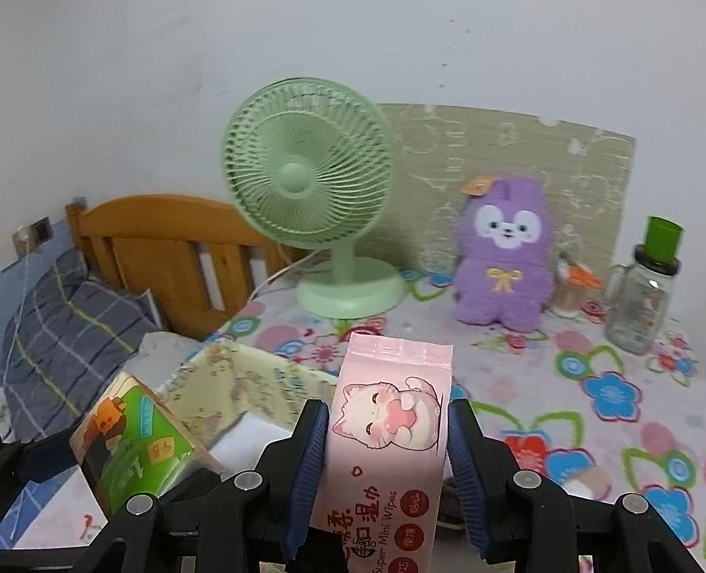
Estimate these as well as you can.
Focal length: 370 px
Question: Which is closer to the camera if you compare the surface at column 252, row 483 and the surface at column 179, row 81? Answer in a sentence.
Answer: I'd say the surface at column 252, row 483.

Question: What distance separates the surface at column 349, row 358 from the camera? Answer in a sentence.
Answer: I'd say 13.1 cm.

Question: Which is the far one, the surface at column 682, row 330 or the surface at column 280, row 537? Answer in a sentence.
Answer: I'd go with the surface at column 682, row 330.

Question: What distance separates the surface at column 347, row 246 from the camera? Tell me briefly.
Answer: Estimated at 54.6 cm.

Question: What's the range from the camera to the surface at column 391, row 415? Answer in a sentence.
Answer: That's 11.4 cm.

